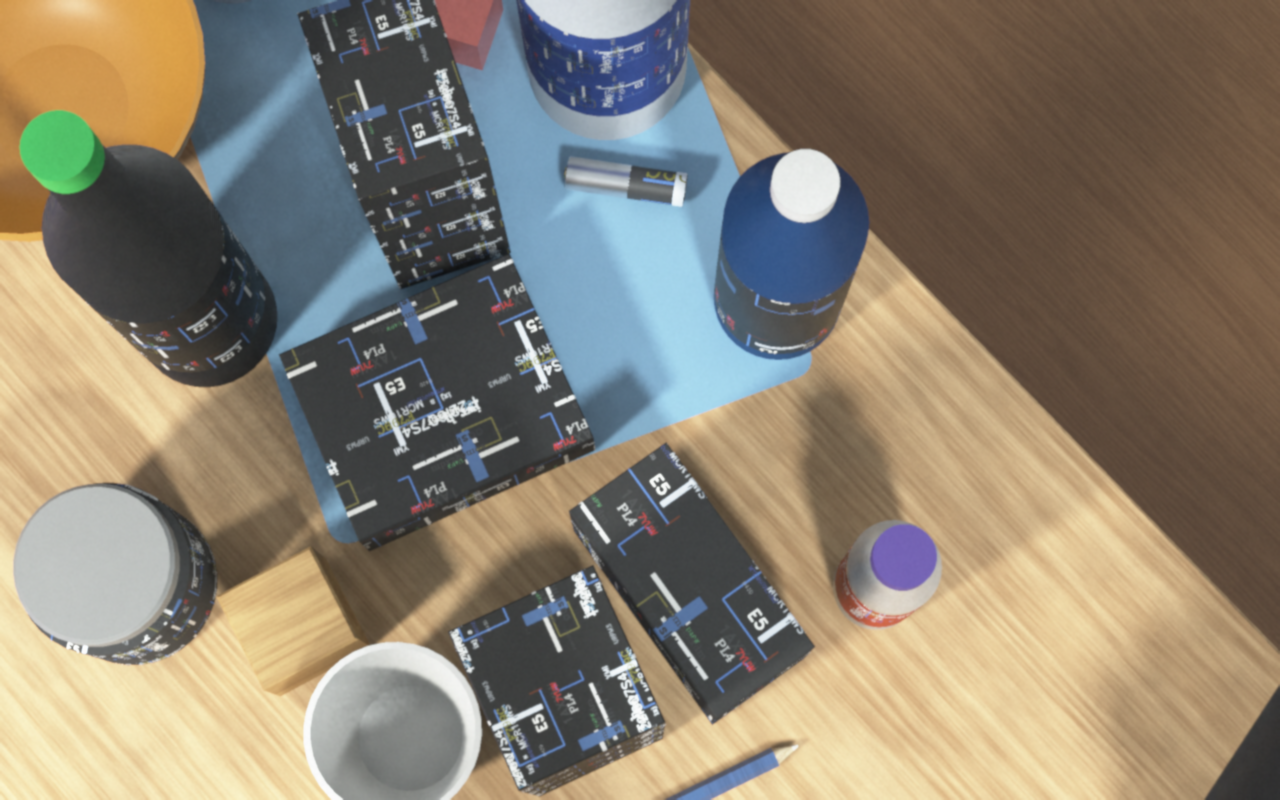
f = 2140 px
Say which is nearer to the lens: the surface at <771, 670> or the surface at <1124, 362>. The surface at <771, 670>
If you stretched a string from the surface at <395, 347> straight to the surface at <38, 633>, how long would it be? Roughly is fine. ~242 millimetres
Could you estimate how far the bottle located at <788, 253> is from the camera? Roughly is fine. ~987 millimetres
I want to know how far the cube located at <293, 621> is from the camera. Roughly is fine. ~1074 millimetres
Give the depth of the surface at <38, 633> relative to the camera. Roughly is fine. ~1127 millimetres
Figure out whether the surface at <469, 645> or the surface at <449, 0> is nearer the camera. The surface at <469, 645>
is the camera less than 3000 millimetres away from the surface at <41, 559> Yes
